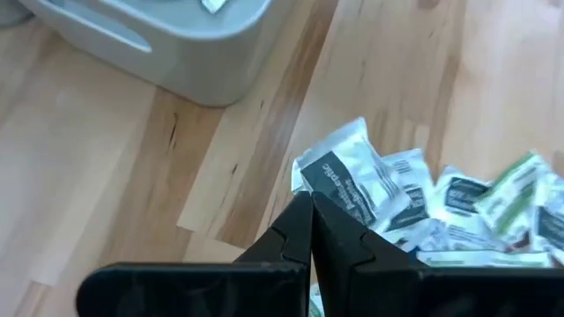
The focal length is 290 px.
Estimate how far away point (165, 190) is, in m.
0.160
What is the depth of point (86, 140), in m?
0.160
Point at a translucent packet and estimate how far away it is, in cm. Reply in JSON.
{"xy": [341, 170], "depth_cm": 12.3}
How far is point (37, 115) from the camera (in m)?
0.159
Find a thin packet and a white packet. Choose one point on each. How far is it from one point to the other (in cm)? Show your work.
Thin packet: pixel (406, 227), depth ≈ 17.0 cm
White packet: pixel (461, 188), depth ≈ 18.0 cm
Gap across the image ≈ 4.5 cm
Depth gap = 18.0 - 17.0 = 1.0 cm
Distance = √(gap across the image² + depth gap²) = √(4.5² + 1.0²) = 4.6 cm
